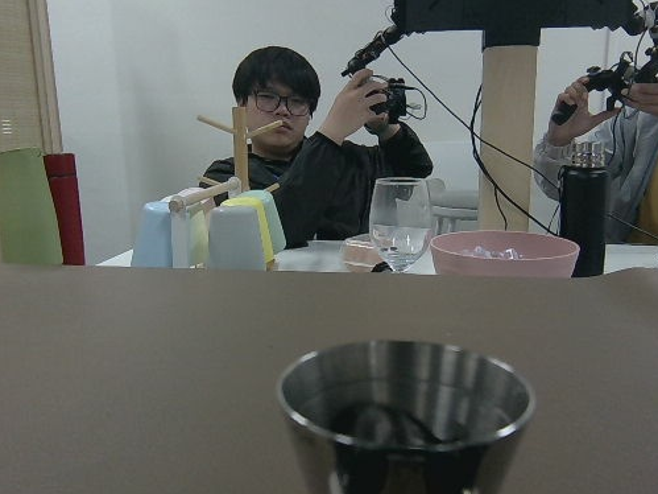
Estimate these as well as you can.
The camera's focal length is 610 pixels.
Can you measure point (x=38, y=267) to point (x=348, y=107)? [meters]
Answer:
0.758 meters
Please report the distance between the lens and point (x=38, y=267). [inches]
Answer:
28.2 inches
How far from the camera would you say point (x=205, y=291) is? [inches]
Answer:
23.9 inches
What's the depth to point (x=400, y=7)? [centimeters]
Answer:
118.5 centimeters
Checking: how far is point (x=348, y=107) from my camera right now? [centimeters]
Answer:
129.2 centimeters
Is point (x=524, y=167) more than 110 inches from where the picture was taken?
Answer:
no
